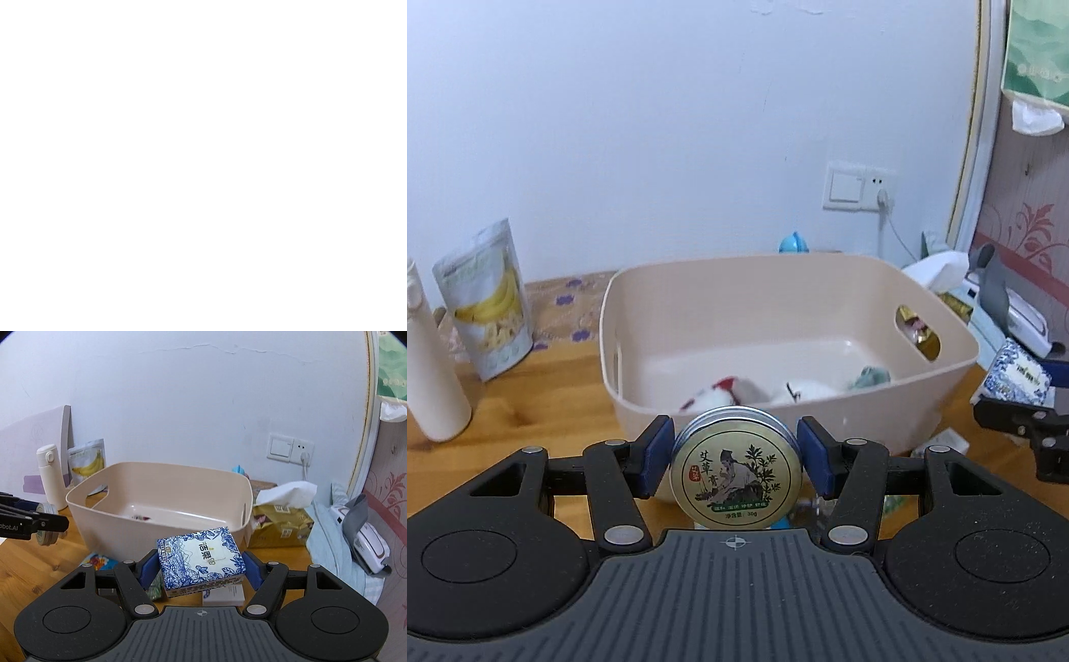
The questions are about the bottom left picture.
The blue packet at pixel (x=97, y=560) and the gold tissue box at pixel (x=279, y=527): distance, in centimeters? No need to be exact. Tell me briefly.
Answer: Estimated: 32 cm.
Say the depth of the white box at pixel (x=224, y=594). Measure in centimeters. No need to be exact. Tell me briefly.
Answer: It's about 25 cm away.
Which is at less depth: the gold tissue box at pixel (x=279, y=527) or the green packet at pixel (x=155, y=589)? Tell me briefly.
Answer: Going with the green packet.
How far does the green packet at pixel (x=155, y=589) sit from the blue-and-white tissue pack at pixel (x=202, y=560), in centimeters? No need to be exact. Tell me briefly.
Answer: Looks like 14 cm.
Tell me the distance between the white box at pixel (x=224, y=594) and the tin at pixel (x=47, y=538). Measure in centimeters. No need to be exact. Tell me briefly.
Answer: Approximately 24 cm.
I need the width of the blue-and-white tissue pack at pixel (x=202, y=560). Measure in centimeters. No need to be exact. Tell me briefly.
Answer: Approximately 6 cm.
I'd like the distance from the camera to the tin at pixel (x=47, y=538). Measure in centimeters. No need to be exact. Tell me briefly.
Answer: The depth is 16 cm.
